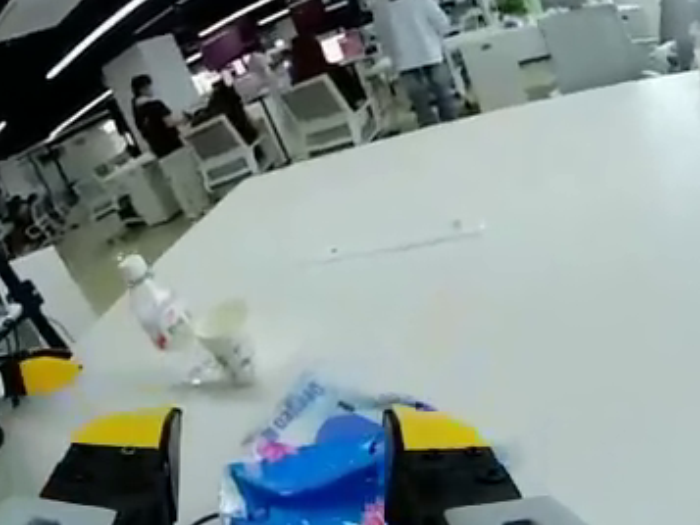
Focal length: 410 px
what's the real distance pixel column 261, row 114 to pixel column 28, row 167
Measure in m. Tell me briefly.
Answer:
The distance of pixel column 261, row 114 from pixel column 28, row 167 is about 3.757 m.
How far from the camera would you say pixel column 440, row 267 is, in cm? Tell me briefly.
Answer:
Along the camera's viewing axis, pixel column 440, row 267 is 53.2 cm out.
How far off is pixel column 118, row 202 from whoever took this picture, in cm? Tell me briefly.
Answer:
Pixel column 118, row 202 lies at roughly 445.7 cm from the camera.
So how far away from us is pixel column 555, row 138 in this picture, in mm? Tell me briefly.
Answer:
The camera sees pixel column 555, row 138 at a depth of 731 mm.
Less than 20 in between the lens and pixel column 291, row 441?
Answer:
Yes
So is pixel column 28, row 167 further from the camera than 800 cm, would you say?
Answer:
No
